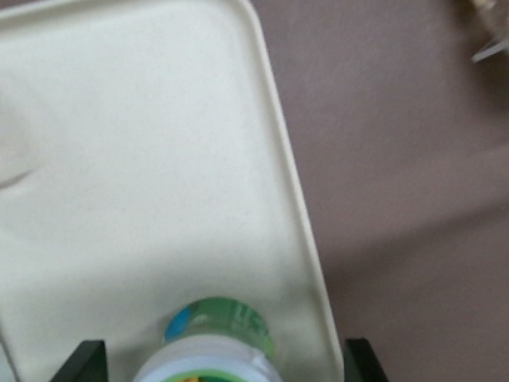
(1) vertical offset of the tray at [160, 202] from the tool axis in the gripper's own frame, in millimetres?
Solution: 36 millimetres up
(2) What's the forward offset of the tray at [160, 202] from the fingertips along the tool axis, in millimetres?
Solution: ~76 millimetres
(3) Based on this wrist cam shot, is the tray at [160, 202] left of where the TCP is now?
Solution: yes
